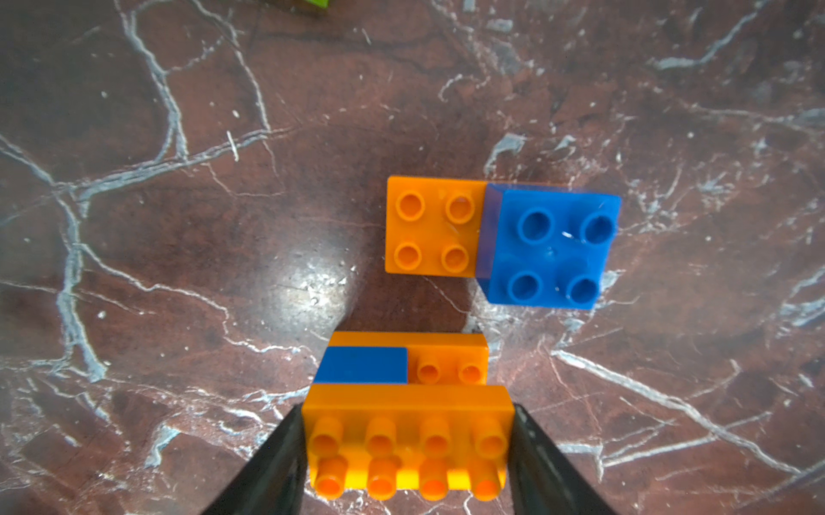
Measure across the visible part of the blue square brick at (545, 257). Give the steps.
Actual size ≈ 3.1 cm
Edge pixels: (540, 306), (553, 188)
Apparent size = √((553 - 540)² + (306 - 188)²) = 119 px
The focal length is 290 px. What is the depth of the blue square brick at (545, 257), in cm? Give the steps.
Depth = focal length × actual size / apparent size = 290 × 3.1 / 119 = 7.6 cm
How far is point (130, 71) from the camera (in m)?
0.095
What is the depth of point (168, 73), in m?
0.096
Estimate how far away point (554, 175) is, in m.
0.103
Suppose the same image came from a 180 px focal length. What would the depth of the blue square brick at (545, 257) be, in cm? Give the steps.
Depth = focal length × actual size / apparent size = 180 × 3.1 / 119 = 4.7 cm
